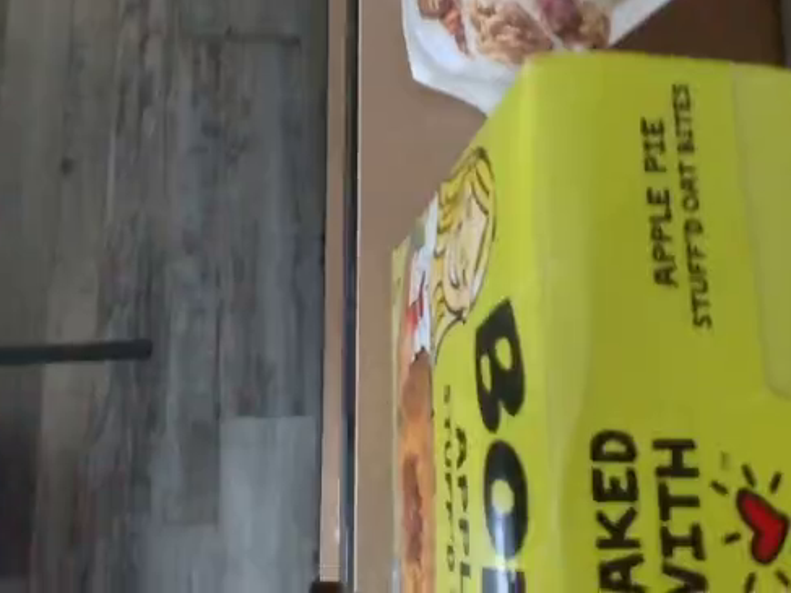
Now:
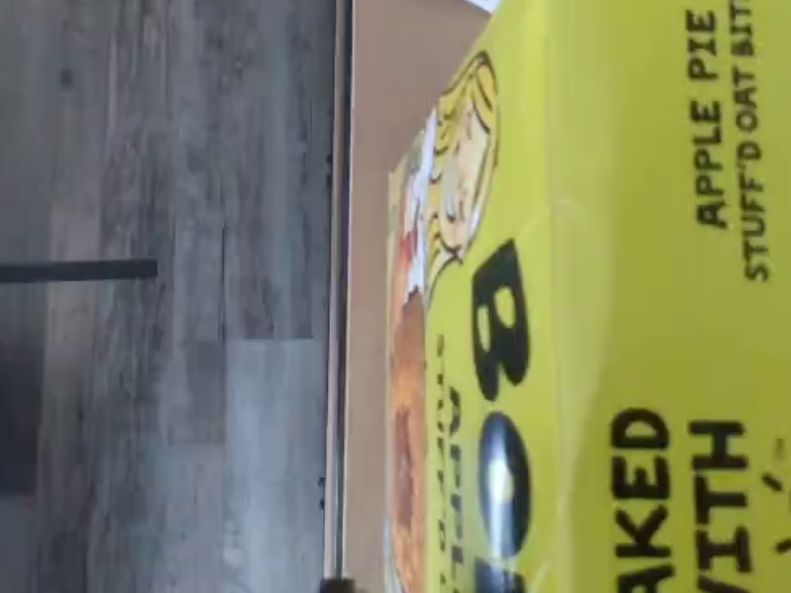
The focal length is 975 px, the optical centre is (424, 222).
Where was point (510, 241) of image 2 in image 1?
[507, 299]
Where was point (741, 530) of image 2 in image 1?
[696, 525]
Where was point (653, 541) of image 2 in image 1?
[626, 535]
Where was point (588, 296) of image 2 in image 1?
[571, 341]
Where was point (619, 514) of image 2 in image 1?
[599, 514]
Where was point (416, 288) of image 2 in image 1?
[423, 348]
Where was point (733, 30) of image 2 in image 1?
[678, 133]
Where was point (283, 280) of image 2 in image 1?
[276, 359]
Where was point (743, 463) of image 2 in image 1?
[695, 472]
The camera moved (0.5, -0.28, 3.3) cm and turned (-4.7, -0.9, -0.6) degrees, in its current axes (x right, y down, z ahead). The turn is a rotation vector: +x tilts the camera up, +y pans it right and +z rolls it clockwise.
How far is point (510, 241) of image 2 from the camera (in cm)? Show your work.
Same point in image 1: (507, 299)
Lens distortion: small
With the camera's turn undone = (507, 299) rotated by (4.7, 0.9, 0.6) degrees = (522, 220)
Shift in y = 220 - 241 = -21 px
Pixels from centre = 220 - 222 = -2 px
Depth = (focal length × move down - pixels from centre × move ahead) / shift = (975 × (-0.28) - (-2) × 3.3) / (-21) = (-273 - (-6.6)) / (-21) = -266.4 / (-21) = 12.7 cm
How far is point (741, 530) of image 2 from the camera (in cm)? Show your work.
Same point in image 1: (696, 525)
Lens distortion: small
With the camera's turn undone = (696, 525) rotated by (4.7, 0.9, 0.6) degrees = (704, 443)
Shift in y = 443 - 530 = -87 px
Pixels from centre = 443 - 222 = 221 px
Depth = (focal length × move down - pixels from centre × move ahead) / shift = (975 × (-0.28) - 221 × 3.3) / (-87) = (-273 - 729.3) / (-87) = -1002.3 / (-87) = 11.5 cm
